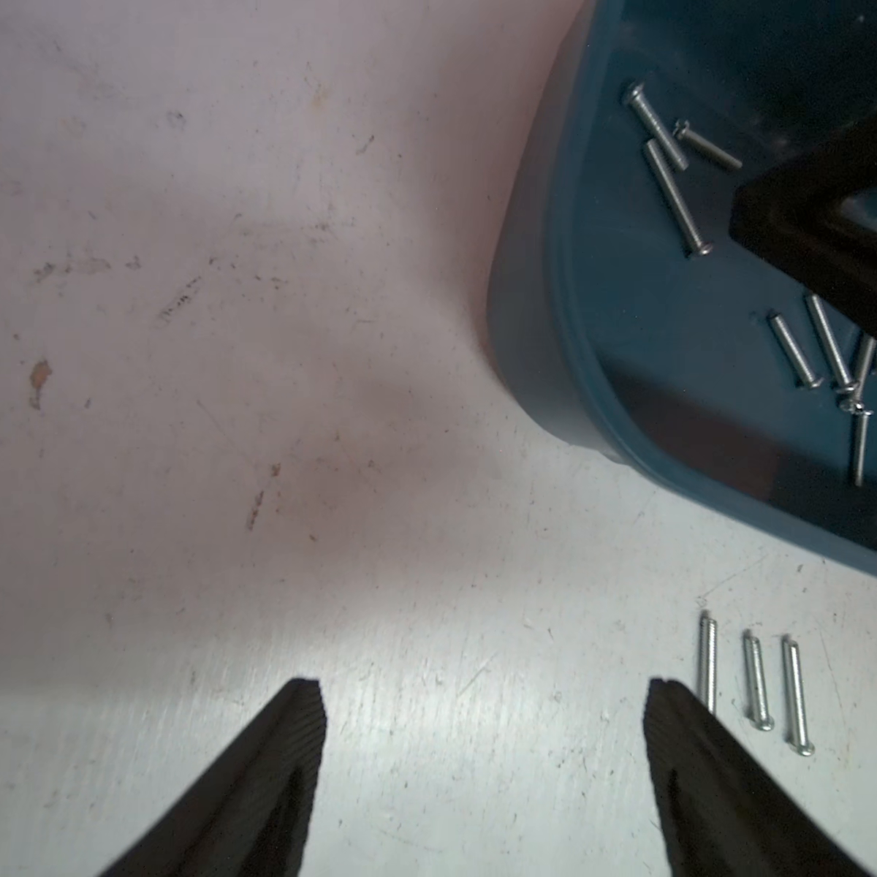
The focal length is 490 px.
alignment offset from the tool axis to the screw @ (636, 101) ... right by 2 inches, up by 4 inches
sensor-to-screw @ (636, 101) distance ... 7 inches
